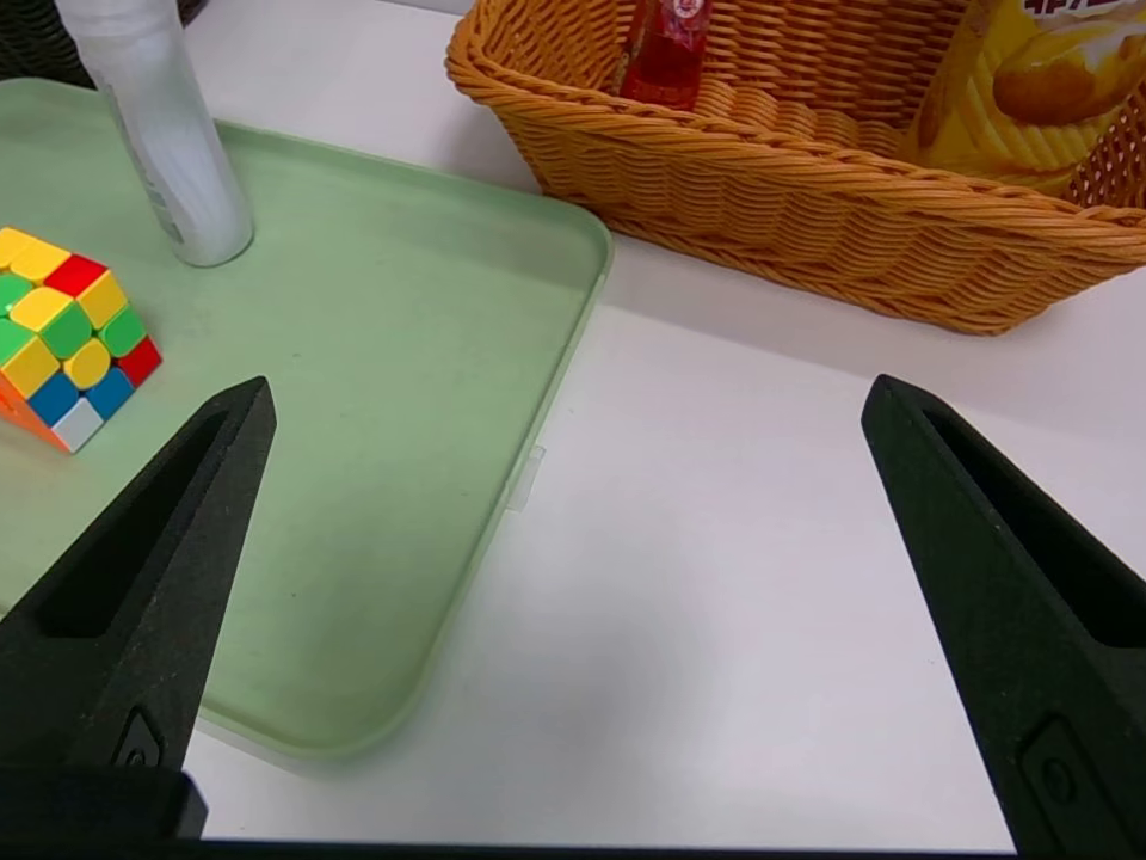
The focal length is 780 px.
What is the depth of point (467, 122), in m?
0.44
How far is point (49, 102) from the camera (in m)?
0.47
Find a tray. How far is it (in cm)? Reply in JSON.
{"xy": [405, 296], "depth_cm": 36.3}
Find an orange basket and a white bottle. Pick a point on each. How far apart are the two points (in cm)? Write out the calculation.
Orange basket: pixel (761, 183), depth ≈ 29.4 cm
White bottle: pixel (129, 37), depth ≈ 29.9 cm
Offset across the image ≈ 25.0 cm
Depth offset = 29.9 − 29.4 = 0.5 cm
Distance = √(offset across the image² + depth offset²) = √(25.0² + 0.5²) = 25.0 cm
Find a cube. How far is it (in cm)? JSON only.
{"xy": [23, 320], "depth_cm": 27.5}
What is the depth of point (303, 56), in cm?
48.0
